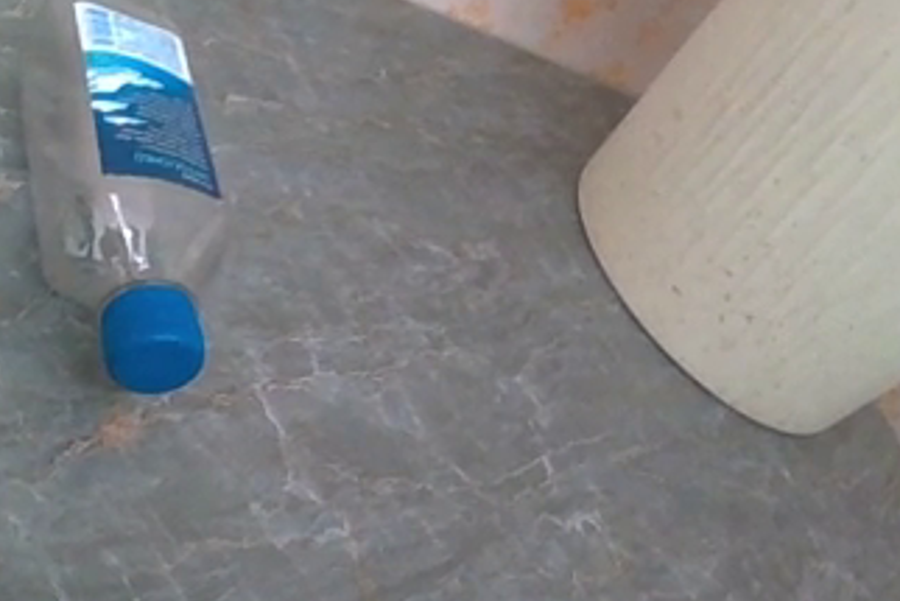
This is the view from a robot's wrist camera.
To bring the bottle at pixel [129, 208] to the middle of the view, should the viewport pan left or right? left
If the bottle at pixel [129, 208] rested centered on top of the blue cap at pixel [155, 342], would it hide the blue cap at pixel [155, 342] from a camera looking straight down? yes
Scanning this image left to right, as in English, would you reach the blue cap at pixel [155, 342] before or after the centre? before
